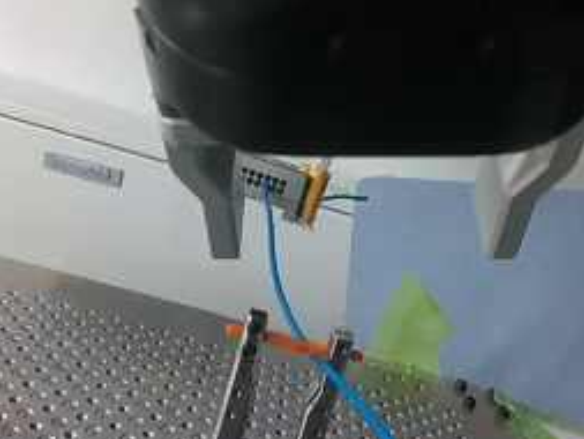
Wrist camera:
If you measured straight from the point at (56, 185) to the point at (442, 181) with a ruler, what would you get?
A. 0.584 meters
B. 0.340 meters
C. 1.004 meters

A

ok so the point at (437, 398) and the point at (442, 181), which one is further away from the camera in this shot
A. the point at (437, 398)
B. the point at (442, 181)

B

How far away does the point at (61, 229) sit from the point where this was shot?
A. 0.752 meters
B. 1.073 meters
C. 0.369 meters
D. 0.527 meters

B

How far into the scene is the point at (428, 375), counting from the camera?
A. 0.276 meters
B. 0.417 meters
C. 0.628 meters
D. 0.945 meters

C

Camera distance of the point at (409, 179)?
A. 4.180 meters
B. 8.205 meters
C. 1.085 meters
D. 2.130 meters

C

